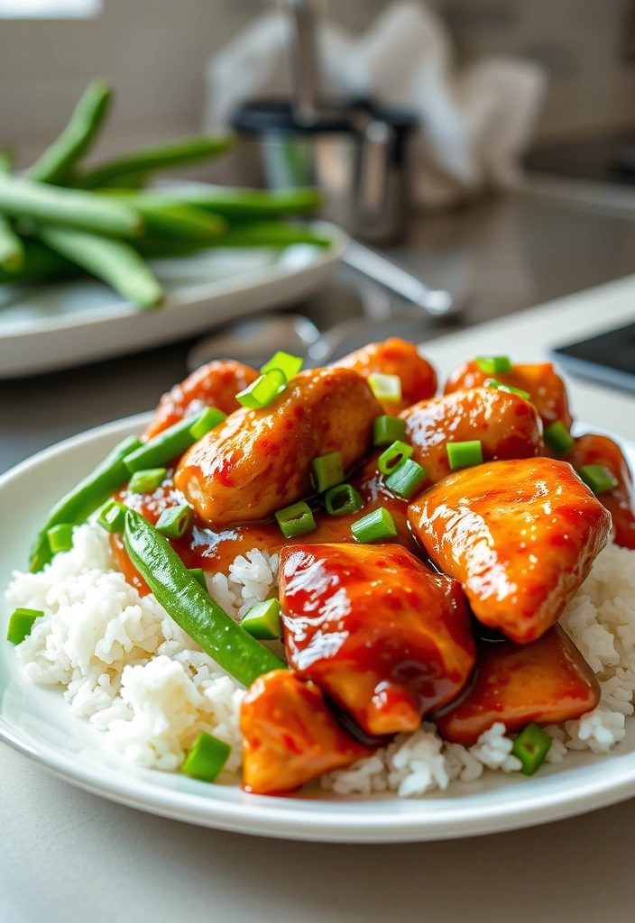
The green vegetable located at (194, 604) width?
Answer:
0.013 meters
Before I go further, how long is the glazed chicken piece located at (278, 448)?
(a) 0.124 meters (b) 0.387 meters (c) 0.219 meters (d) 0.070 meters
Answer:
d
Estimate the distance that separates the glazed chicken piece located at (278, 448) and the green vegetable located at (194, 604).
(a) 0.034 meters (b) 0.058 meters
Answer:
b
